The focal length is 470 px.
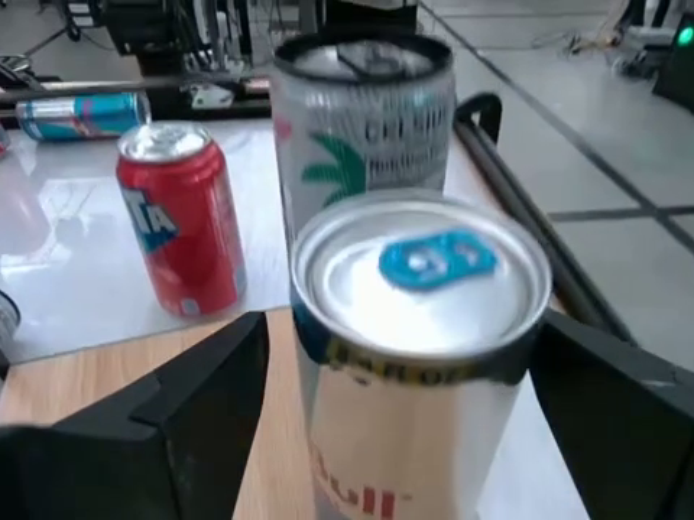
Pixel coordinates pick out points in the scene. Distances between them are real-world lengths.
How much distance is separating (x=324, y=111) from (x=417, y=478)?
9.8 cm

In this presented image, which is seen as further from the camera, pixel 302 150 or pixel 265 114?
pixel 265 114

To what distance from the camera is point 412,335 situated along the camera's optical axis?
81 millimetres

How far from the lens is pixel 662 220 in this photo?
2018 millimetres

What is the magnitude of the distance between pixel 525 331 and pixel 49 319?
14.10 inches

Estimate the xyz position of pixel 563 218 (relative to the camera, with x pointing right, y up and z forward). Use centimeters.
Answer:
(93.8, 17.9, 203.0)

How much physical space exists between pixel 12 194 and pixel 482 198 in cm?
47.8

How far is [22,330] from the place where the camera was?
1.090ft

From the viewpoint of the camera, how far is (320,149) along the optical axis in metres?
0.141

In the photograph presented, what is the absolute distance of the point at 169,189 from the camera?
0.875ft

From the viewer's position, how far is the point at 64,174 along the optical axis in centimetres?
50.7

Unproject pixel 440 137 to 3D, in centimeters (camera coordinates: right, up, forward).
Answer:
(2.8, 3.7, 14.2)

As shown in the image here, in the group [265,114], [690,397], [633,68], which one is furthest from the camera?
[633,68]

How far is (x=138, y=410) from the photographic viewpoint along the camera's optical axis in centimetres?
6.1

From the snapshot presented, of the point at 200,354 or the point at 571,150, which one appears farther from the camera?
the point at 571,150

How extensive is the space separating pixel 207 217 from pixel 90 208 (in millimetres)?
236

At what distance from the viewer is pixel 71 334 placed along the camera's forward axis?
1.078 ft

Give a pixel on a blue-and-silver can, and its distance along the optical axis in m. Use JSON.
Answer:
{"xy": [418, 347], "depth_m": 0.079}
